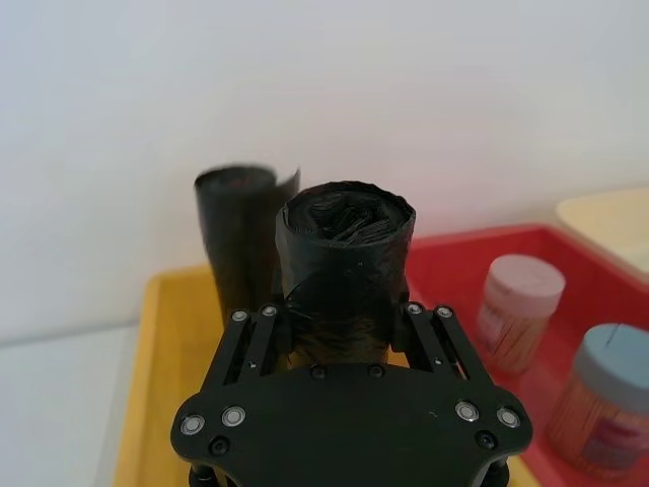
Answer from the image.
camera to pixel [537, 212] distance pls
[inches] 17.3
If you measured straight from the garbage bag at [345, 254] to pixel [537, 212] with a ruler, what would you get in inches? 15.4
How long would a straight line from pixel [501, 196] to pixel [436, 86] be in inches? 5.7
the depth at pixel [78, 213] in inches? 11.7
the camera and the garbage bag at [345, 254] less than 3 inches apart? no
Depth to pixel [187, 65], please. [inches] 10.7
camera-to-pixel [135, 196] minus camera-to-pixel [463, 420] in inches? 8.1
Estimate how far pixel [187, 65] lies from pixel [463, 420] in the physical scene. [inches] 10.7
